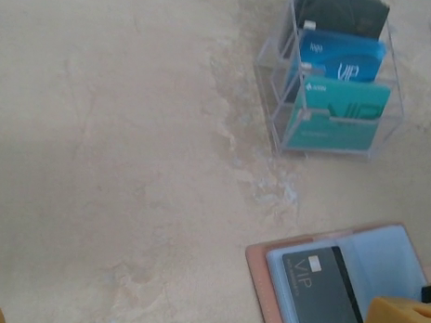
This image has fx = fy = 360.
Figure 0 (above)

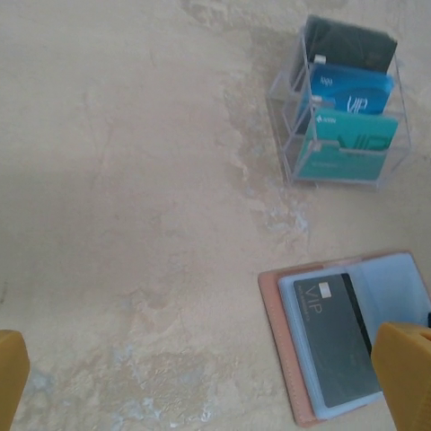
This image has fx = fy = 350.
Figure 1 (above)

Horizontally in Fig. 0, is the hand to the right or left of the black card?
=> left
